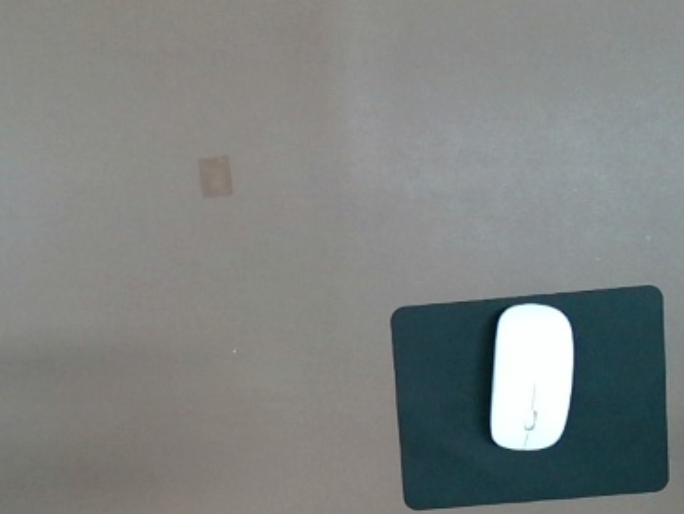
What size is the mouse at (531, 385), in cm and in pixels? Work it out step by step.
True span ≈ 11.0 cm
Opposite edges: (528, 448), (537, 303)
Span in the image = √((537 − 528)² + (448 − 303)²) = 145 px
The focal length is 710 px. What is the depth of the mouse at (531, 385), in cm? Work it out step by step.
Depth = focal length × true span / span in the image = 710 × 11.0 / 145 = 53.9 cm
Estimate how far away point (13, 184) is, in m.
0.544
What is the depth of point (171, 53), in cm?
52.9
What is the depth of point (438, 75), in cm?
52.3
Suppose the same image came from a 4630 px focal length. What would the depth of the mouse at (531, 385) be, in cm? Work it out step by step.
Depth = focal length × true span / span in the image = 4630 × 11.0 / 145 = 351.2 cm
